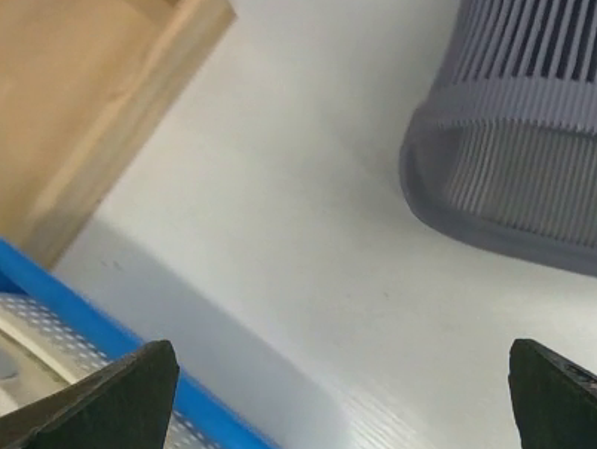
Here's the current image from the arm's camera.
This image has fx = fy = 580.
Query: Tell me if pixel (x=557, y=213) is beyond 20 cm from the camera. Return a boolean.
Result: true
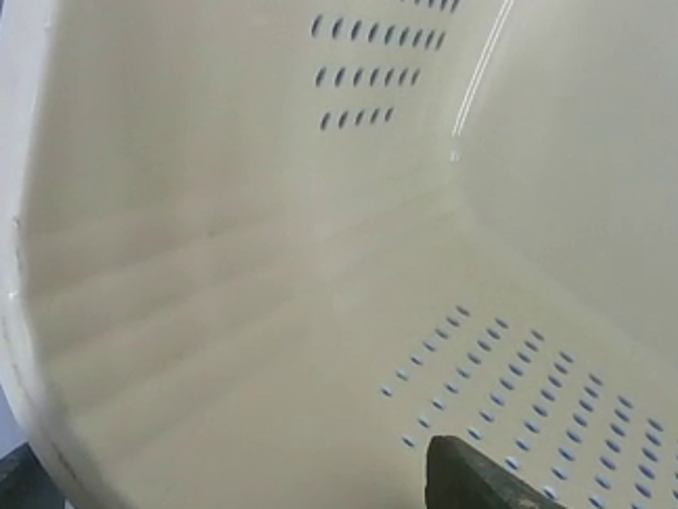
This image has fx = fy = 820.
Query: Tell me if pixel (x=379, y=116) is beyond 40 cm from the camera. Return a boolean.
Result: false
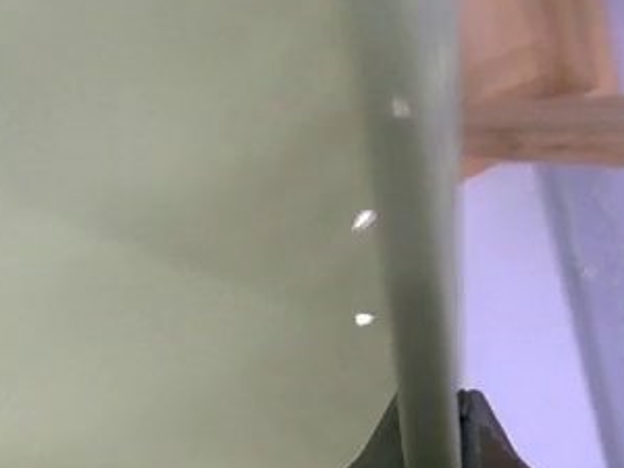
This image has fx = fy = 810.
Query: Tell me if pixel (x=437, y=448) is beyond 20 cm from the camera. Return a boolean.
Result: false
